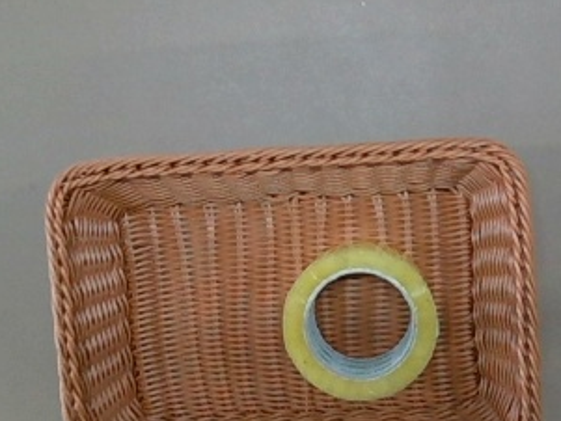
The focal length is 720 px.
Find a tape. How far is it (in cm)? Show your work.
Pixel: (334, 373)
Edge pixels: (361, 244), (361, 399)
Size in pixels = 399 - 244 = 155 px
Actual size ~ 11.1 cm
Distance from the camera = focal length * actual size / size in pixels = 720 * 11.1 / 155 = 51.6 cm
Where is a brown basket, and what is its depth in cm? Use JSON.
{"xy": [177, 252], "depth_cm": 56.7}
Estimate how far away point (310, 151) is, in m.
0.50
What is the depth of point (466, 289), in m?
0.56
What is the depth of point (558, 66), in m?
0.56
